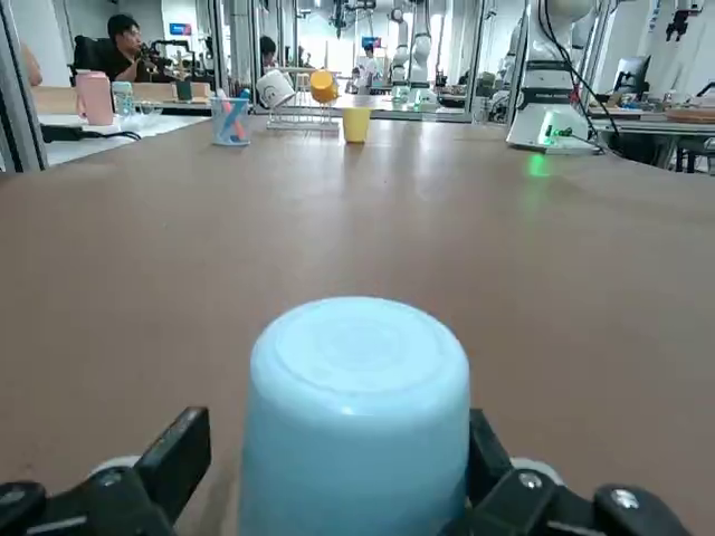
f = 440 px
Operator: Okay, how far behind the point at <426, 377> does the point at <665, 248> sit?
Robot: 0.344 meters.
Operator: camera to the blue cup at <354, 426> distance pls
Robot: 0.095 meters.
Operator: Find the depth of the point at <268, 370>.
Robot: 0.106 meters.
Operator: What's the depth of the point at <91, 87> in this frame?
Robot: 1.328 meters.
Operator: How far away from the viewer does the point at <242, 304> sit?
Robot: 0.304 meters.
Operator: Looking at this photo, what's the depth of the point at <464, 479>?
Robot: 0.114 meters.
